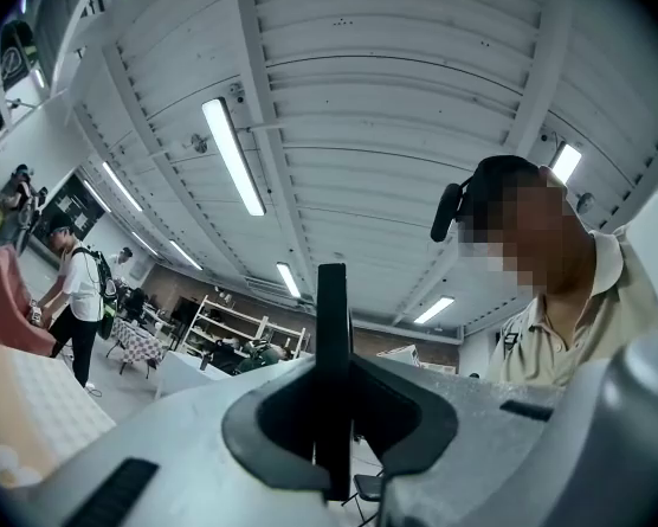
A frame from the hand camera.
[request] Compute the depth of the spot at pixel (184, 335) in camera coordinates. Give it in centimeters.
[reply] 421.5 cm
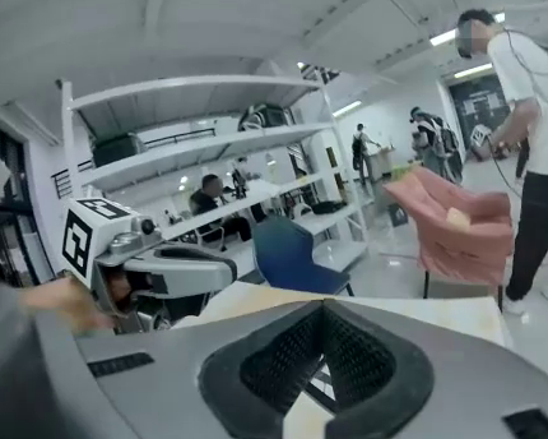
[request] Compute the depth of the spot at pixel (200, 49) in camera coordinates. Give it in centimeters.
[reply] 164.5 cm
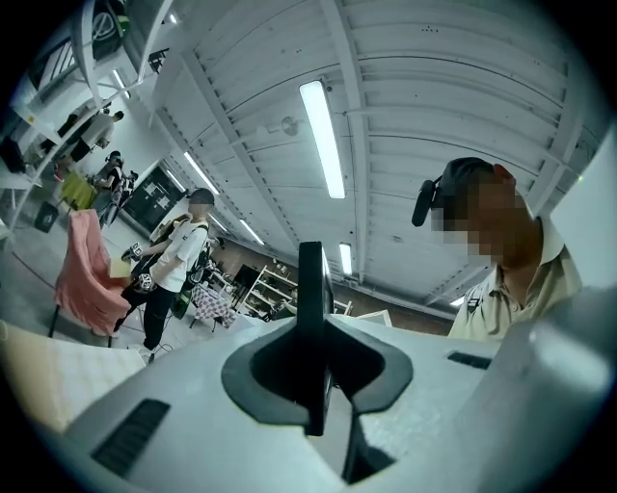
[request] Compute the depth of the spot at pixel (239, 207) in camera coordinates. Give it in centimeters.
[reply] 429.0 cm
